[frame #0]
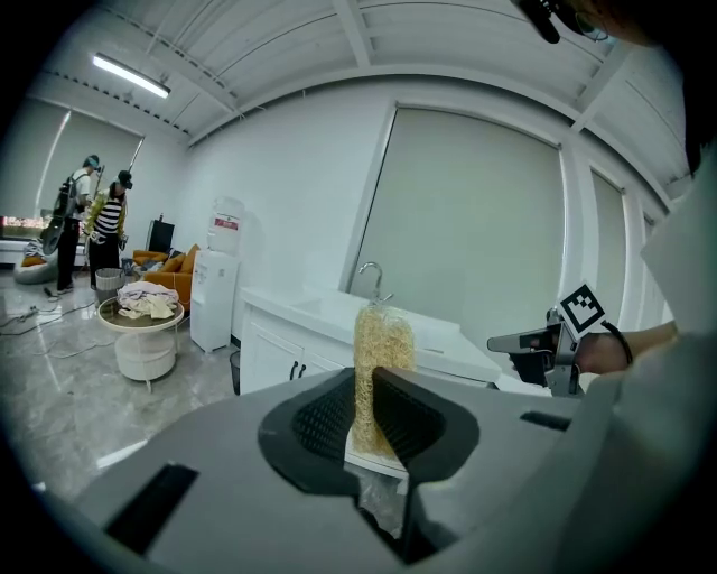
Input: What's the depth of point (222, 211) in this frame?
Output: About 112.8 centimeters
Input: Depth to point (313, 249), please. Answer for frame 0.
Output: About 114.8 centimeters
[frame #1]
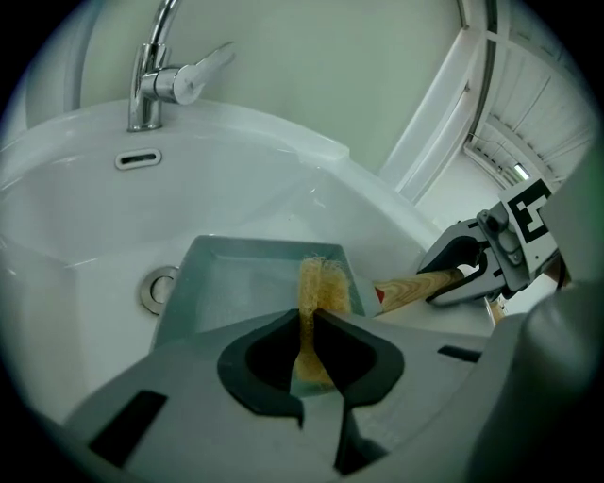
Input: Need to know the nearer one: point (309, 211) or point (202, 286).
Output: Point (202, 286)
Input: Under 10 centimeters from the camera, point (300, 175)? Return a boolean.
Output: False
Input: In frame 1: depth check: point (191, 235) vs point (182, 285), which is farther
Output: Point (191, 235)
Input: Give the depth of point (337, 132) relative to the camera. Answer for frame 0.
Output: About 110.7 centimeters
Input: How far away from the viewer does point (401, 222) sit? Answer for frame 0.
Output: About 114.4 centimeters
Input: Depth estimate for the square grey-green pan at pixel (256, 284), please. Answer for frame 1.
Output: About 17.0 centimeters
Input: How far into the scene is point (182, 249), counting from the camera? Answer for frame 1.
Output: About 16.7 centimeters
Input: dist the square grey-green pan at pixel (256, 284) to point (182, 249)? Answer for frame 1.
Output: About 12.0 centimeters
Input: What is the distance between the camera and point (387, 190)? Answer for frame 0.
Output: About 117.5 centimeters
